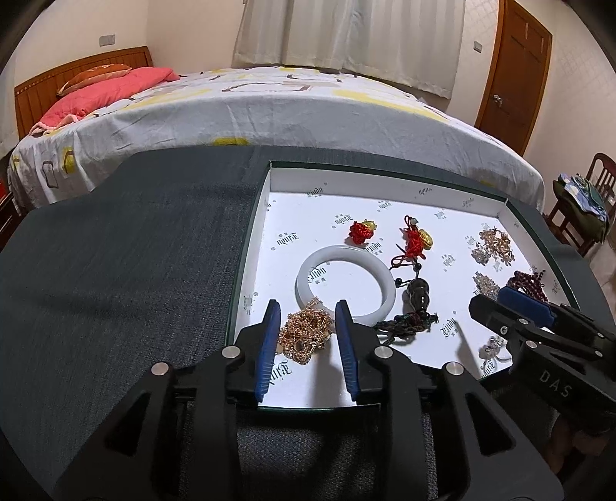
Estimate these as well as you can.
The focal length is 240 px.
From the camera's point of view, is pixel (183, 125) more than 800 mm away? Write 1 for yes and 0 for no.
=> 0
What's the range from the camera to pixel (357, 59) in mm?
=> 1258 mm
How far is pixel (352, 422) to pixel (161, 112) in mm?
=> 578 mm
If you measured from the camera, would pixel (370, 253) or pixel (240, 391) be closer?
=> Pixel (240, 391)
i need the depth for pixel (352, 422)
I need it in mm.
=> 102 mm
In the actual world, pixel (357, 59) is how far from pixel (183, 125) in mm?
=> 1519 mm
